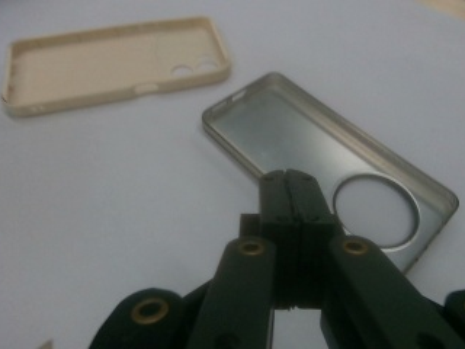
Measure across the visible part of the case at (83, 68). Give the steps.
Actual size ≈ 16.9 cm
Edges: (7, 80), (222, 47)
Size in the image = √((222 − 7)² + (80 − 47)²) = 218 px
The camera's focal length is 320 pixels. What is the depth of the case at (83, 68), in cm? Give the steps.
Depth = focal length × actual size / size in the image = 320 × 16.9 / 218 = 24.8 cm
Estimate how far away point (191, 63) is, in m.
0.26
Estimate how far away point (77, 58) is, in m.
0.26
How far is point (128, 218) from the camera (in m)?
0.19
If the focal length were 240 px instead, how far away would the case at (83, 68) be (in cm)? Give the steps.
Depth = focal length × actual size / size in the image = 240 × 16.9 / 218 = 18.6 cm
